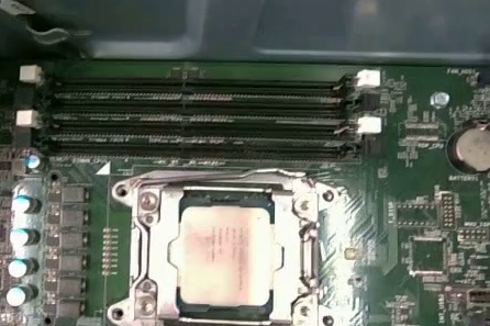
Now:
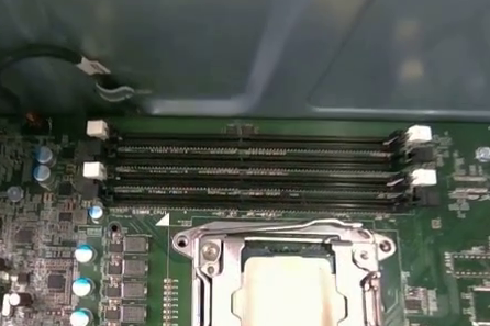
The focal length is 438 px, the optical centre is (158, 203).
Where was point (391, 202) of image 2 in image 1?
[337, 150]
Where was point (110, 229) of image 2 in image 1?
[50, 179]
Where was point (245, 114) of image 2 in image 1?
[191, 57]
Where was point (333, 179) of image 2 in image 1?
[279, 126]
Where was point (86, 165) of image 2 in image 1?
[19, 113]
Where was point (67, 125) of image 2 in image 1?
[7, 70]
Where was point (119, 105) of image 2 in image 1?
[56, 48]
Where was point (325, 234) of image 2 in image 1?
[267, 183]
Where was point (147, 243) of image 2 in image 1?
[87, 192]
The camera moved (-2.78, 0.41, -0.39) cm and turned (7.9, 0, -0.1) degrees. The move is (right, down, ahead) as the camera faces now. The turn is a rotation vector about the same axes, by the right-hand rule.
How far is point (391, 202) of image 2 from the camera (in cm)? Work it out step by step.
Same point in image 1: (337, 150)
Lens distortion: small
Corrected for the turn = (337, 150) rotated by (-7.9, 0, 0.1) degrees = (336, 211)
Parallax in x = 336 - 391 = -55 px
Pixels from centre = 336 - 158 = 178 px
Depth = (focal length * move right - pixels from centre * move ahead) / parallax = (438 * (-2.78) - 178 * (-0.39)) / (-55) = (-1217.64 - (-69.42)) / (-55) = -1148.22 / (-55) = 20.9 cm
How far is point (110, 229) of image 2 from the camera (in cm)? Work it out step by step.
Same point in image 1: (50, 179)
Lens distortion: small
Corrected for the turn = (50, 179) rotated by (-7.9, 0, 0.1) degrees = (50, 239)
Parallax in x = 50 - 110 = -60 px
Pixels from centre = 50 - 158 = -108 px
Depth = (focal length * move right - pixels from centre * move ahead) / parallax = (438 * (-2.78) - (-108) * (-0.39)) / (-60) = (-1217.64 - 42.12) / (-60) = -1259.76 / (-60) = 21.0 cm
